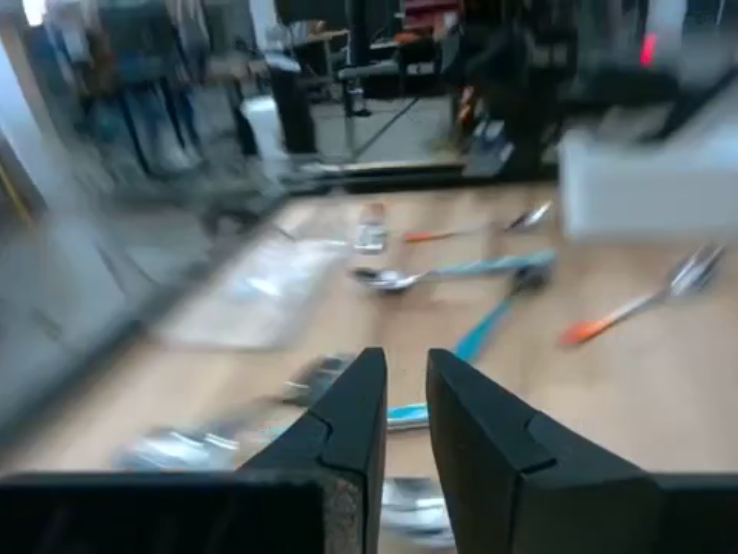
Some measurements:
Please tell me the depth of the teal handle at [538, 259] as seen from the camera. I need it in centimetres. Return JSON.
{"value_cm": 48.7}
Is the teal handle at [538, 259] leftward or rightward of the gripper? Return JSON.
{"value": "right"}
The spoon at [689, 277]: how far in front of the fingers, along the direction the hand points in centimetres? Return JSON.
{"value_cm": 29.6}
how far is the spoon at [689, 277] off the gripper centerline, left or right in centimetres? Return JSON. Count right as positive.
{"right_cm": 26.5}
